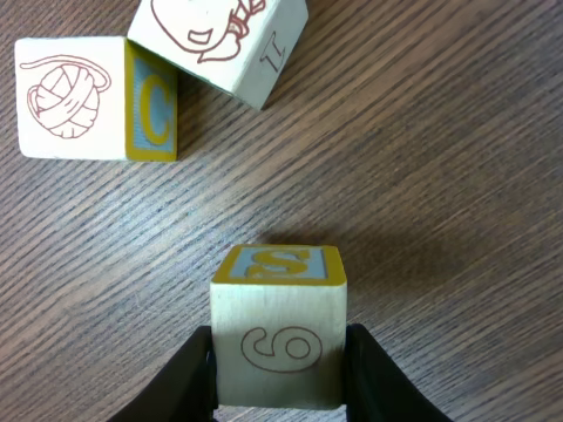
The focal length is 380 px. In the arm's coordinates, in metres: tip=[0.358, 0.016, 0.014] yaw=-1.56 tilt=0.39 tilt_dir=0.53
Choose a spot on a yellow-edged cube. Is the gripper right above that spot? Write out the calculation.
Yellow-edged cube: at (280, 311)
Where the gripper would land: (278, 346)
Gap right in the picture ≈ 0.002 m
Gap up in the picture ≈ 0.013 m
Picture right, in the arm's axes = (cos(yaw), sin(yaw)) = (cos(-1.56), sin(-1.56)) = (0.011, -1.000)
Picture up, in the arm's axes = (-sin(yaw), cos(yaw)) = (1.000, 0.011)
Move = gap right * picture right + gap up * picture up = 0.002 * (0.011, -1.000) + 0.013 * (1.000, 0.011) = (0.013, -0.002) m
Target = tip + move = (0.358, 0.016) + (0.013, -0.002) = (0.371, 0.014) m
Distance to move = sqrt(0.013^2 + (-0.002)^2) = 0.013 m
Lined up (within 0.02 m)? 0.013 < 0.02, so yes
